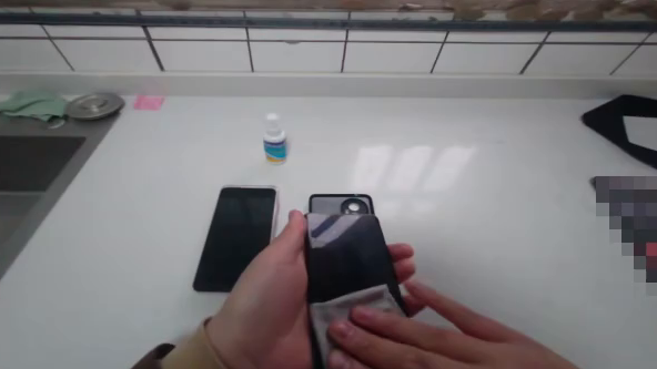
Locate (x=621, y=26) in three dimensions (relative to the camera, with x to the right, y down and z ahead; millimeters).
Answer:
(429, -304, 484)

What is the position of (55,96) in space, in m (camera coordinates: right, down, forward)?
(-0.459, -0.188, 0.538)

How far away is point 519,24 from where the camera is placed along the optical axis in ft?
1.539

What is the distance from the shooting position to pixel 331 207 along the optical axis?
1.509ft

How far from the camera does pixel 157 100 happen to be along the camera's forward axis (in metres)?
0.554

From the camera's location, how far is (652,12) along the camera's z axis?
46.1cm

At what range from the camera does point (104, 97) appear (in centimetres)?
53.2

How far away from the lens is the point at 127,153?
507mm

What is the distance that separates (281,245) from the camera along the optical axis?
1.008 ft

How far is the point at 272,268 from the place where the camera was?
0.291 m

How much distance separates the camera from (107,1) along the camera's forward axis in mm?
402

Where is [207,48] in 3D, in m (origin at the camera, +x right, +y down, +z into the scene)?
(-0.193, -0.281, 0.498)

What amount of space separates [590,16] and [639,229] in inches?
14.57
